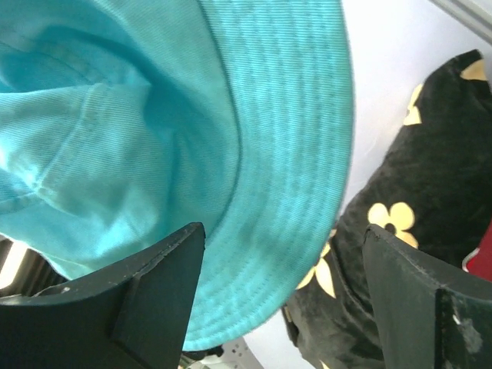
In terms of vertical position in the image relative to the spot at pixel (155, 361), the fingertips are further up.
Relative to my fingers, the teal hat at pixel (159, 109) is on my left.
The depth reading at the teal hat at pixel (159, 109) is 15.1cm.
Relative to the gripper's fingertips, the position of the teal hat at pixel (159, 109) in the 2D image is higher.
